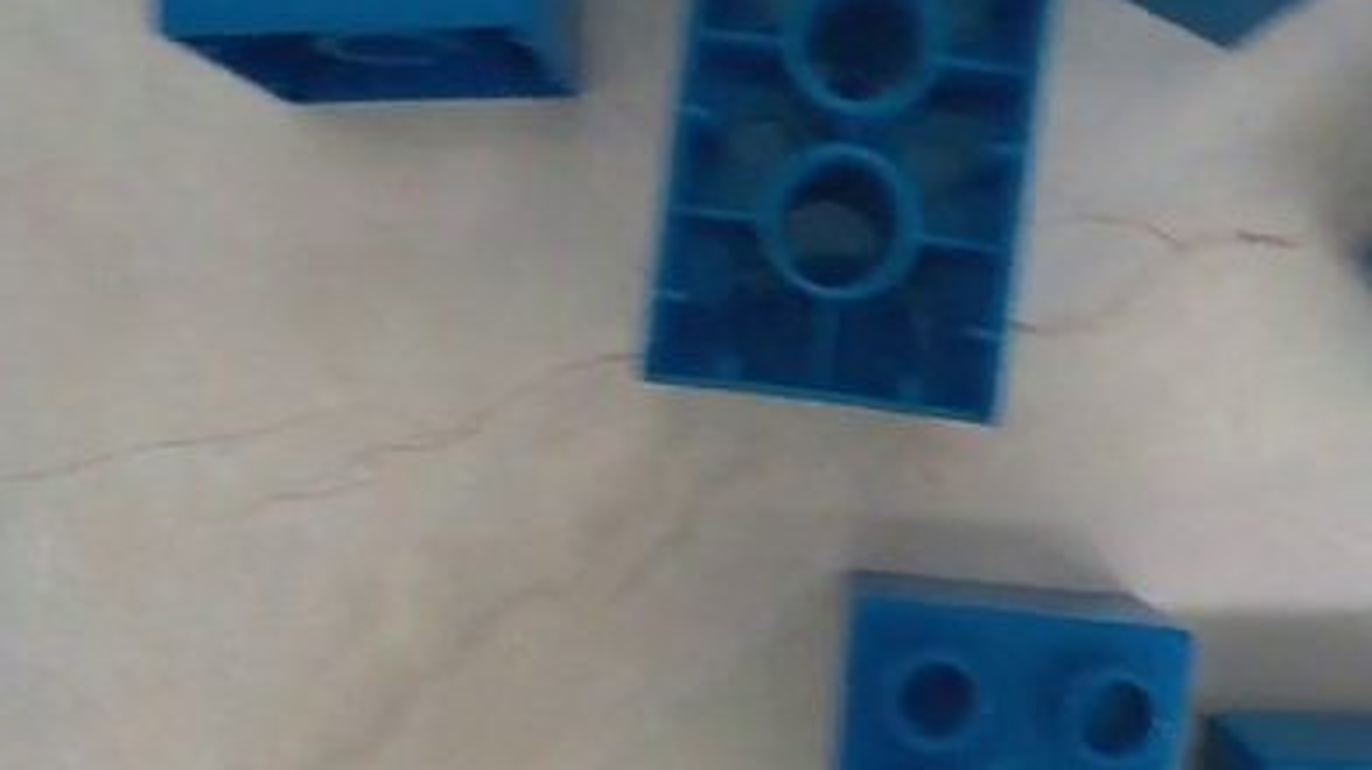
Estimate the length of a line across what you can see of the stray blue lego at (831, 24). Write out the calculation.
Physical size ≈ 3.1 cm
Opposite edges: (690, 6), (1041, 51)
Apparent size = √((1041 - 690)² + (51 - 6)²) = 354 px
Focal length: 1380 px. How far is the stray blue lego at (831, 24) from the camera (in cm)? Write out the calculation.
Distance = focal length · physical size / apparent size = 1380 · 3.1 / 354 = 12.1 cm
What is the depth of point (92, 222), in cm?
14.4
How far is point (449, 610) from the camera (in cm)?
14.6
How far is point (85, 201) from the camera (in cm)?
14.3
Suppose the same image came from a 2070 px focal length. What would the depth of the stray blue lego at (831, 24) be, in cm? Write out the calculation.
Distance = focal length · physical size / apparent size = 2070 · 3.1 / 354 = 18.1 cm
